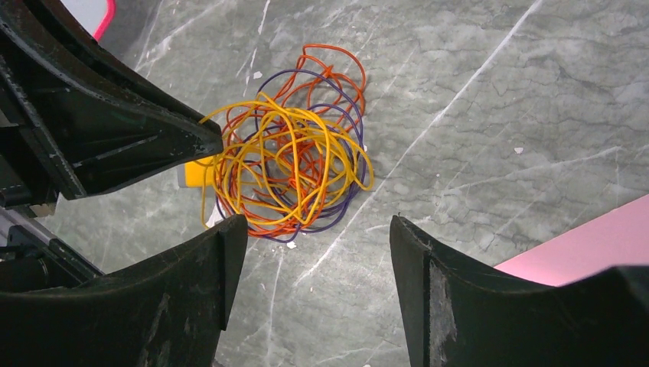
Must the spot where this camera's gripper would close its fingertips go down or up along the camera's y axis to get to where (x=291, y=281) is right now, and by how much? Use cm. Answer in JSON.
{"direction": "down", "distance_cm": 6.1}

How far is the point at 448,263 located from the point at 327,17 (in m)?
0.218

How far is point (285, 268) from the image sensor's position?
266mm

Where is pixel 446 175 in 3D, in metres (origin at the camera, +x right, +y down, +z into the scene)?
(0.074, -0.004, 0.212)

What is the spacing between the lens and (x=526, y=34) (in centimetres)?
19.1

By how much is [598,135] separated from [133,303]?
22.1 centimetres

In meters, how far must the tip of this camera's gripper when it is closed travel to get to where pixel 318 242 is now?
0.107

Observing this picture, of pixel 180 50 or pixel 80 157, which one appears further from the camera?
pixel 180 50

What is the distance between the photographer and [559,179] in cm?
18.5

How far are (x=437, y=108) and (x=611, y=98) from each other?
0.090m

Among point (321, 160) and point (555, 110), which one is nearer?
point (555, 110)

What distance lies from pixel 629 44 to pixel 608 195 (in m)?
0.079

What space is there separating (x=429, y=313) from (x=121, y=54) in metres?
0.405

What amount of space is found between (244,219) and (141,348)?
0.259ft

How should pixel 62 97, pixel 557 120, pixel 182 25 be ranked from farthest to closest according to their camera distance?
pixel 182 25 → pixel 557 120 → pixel 62 97

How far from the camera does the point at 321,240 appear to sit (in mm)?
252

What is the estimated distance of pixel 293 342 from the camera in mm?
264

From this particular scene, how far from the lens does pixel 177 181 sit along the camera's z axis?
320 millimetres

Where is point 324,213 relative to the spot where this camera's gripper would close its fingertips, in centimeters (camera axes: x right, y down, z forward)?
(0.1, 0.5, 10.0)

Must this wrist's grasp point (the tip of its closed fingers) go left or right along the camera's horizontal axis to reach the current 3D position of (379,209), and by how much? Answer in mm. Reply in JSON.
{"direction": "right", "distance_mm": 40}

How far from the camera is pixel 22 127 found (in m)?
0.144

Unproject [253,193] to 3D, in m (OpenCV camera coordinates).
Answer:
(-0.064, 0.009, 0.278)

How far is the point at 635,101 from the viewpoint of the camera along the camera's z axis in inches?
6.72

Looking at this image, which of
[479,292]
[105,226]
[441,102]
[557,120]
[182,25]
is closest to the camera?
[479,292]

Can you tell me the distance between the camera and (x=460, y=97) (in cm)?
20.8

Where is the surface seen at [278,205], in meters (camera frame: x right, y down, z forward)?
(-0.042, 0.019, 0.266)

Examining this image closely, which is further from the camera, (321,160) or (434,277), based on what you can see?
(321,160)
